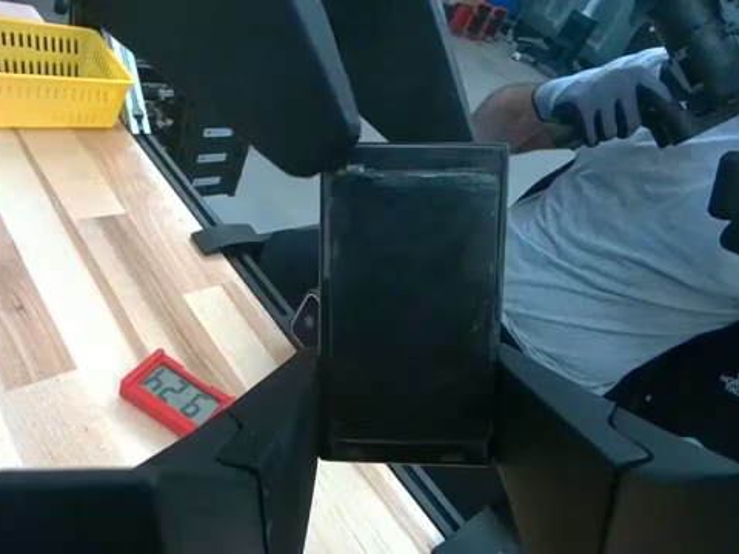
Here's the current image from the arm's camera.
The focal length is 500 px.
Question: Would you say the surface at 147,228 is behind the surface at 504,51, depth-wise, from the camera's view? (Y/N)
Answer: N

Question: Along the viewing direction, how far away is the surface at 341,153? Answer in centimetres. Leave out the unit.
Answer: 7

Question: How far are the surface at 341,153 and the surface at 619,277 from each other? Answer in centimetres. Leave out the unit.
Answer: 71

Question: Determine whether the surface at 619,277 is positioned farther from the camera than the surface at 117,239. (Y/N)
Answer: Y

